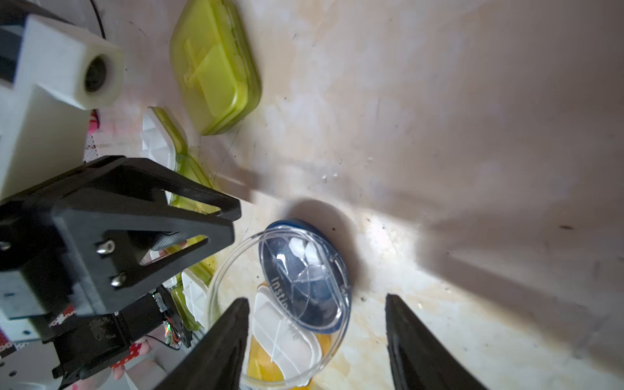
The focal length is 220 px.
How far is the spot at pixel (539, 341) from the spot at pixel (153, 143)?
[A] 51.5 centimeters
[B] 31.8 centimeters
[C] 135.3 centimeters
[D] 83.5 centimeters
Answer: [B]
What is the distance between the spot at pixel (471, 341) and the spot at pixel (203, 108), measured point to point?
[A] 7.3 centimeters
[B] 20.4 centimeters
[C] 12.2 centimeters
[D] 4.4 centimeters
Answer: [B]
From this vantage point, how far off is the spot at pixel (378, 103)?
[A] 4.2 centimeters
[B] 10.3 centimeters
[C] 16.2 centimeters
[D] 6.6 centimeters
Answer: [B]
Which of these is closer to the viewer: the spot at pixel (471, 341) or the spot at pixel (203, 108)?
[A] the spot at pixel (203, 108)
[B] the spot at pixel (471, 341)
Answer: [B]
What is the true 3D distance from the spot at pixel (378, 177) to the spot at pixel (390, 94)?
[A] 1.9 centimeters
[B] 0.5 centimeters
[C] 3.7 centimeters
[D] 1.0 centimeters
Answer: [C]
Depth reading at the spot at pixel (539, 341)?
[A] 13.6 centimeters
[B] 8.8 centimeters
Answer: [B]
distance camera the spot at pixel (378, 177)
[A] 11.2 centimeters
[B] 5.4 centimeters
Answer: [A]
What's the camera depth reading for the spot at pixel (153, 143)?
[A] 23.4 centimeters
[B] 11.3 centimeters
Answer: [A]
